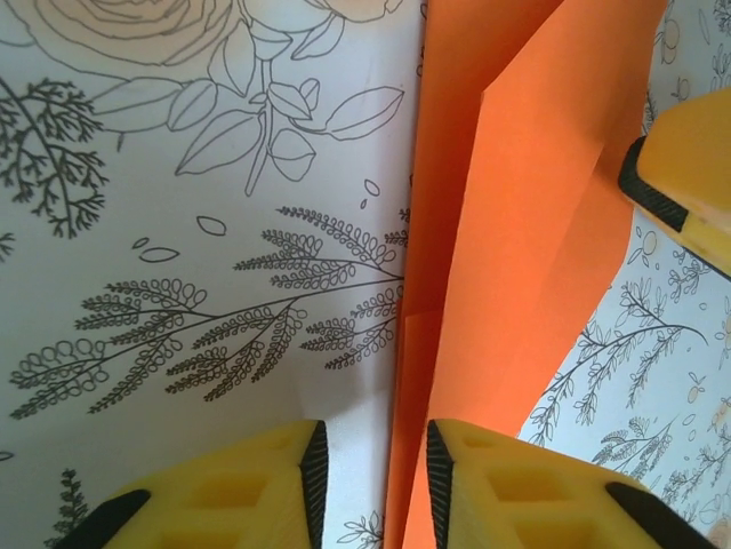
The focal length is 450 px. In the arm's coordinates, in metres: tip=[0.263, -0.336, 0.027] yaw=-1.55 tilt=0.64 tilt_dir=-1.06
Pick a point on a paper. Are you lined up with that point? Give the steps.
Paper: at (207, 153)
Where the gripper would land, going straight down: (350, 416)
Error right in the picture: about -0.028 m
Error up in the picture: about 0.059 m
Picture right, in the arm's axes = (cos(yaw), sin(yaw)) = (cos(-1.55), sin(-1.55)) = (0.021, -1.000)
Picture up, in the arm's axes = (-sin(yaw), cos(yaw)) = (1.000, 0.021)
Move = error right * picture right + error up * picture up = -0.028 * (0.021, -1.000) + 0.059 * (1.000, 0.021) = (0.058, 0.029) m
Target = tip + move = (0.263, -0.336) + (0.058, 0.029) = (0.321, -0.307) m
Length of the move = sqrt(0.058^2 + 0.029^2) = 0.065 m
Lined up (within 0.02 m)? 0.065 >= 0.02, so no
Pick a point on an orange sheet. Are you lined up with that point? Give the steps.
Orange sheet: at (539, 243)
Where the gripper would land, going straight down: (350, 416)
Error right in the picture: about 0.059 m
Error up in the picture: about 0.037 m
Picture right, in the arm's axes = (cos(yaw), sin(yaw)) = (cos(-1.55), sin(-1.55)) = (0.021, -1.000)
Picture up, in the arm's axes = (-sin(yaw), cos(yaw)) = (1.000, 0.021)
Move = error right * picture right + error up * picture up = 0.059 * (0.021, -1.000) + 0.037 * (1.000, 0.021) = (0.038, -0.058) m
Target = tip + move = (0.263, -0.336) + (0.038, -0.058) = (0.301, -0.394) m
Length of the move = sqrt(0.038^2 + (-0.058)^2) = 0.069 m
Lined up (within 0.02 m)? 0.069 >= 0.02, so no
